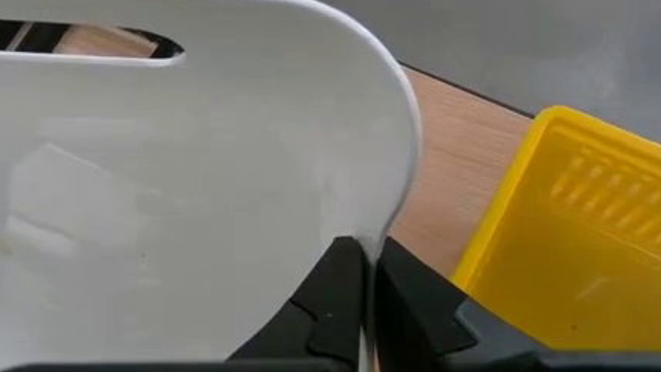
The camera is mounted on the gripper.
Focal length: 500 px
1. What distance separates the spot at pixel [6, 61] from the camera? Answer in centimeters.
approx. 14.2 cm
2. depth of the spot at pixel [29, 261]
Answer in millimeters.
approx. 156 mm
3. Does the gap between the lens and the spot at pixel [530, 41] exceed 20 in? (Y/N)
Y
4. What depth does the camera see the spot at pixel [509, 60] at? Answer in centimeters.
approx. 131.9 cm
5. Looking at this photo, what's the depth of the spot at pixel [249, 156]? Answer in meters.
approx. 0.144 m
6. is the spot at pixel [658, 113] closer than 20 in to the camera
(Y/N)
N
